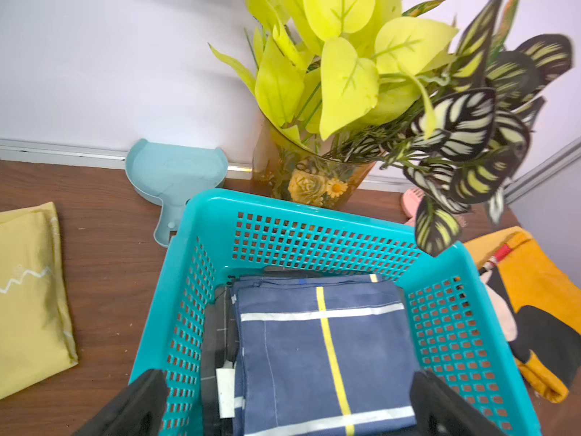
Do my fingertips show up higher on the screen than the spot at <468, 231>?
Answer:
No
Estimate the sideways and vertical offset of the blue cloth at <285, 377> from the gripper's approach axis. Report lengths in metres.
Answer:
Left 0.003 m; down 0.157 m
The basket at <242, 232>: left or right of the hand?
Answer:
Left
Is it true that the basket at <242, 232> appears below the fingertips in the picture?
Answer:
No
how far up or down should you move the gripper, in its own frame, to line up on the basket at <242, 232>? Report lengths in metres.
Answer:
Down 0.048 m
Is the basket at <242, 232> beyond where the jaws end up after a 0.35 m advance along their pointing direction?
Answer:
No
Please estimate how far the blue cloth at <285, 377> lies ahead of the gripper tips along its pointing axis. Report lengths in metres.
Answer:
0.096 m
